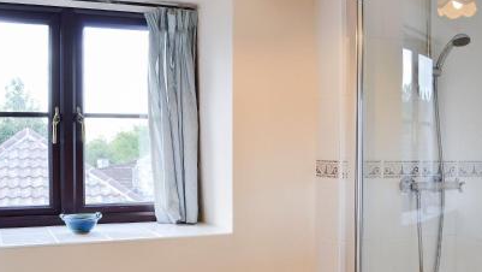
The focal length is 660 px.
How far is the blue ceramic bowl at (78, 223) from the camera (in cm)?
277.5
